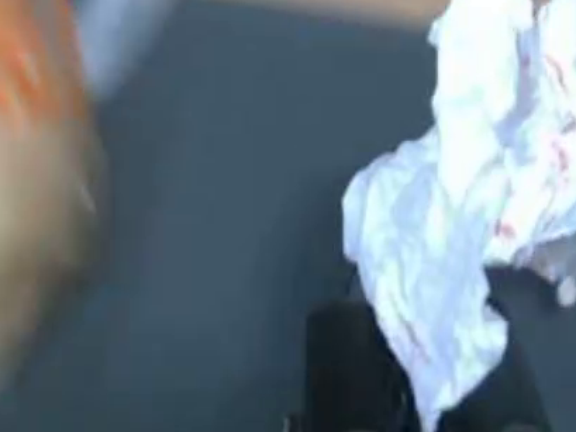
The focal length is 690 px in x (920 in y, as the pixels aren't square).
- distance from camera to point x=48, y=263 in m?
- It's 0.138 m away.
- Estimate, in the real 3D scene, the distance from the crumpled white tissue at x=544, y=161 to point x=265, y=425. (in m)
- Roughly 0.063 m.
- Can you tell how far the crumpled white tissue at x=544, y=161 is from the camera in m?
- Close to 0.114 m.
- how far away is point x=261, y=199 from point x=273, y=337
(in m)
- That's roughly 0.027 m.
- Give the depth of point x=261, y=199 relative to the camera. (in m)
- The depth is 0.157 m.
